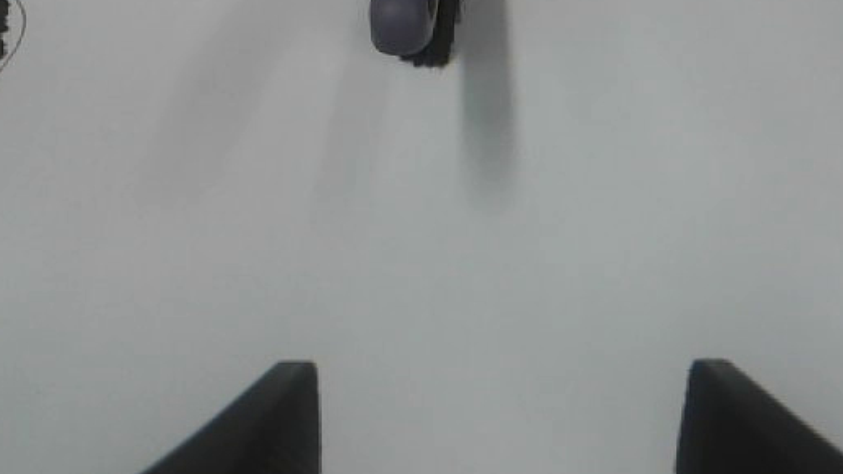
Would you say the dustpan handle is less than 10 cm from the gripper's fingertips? No
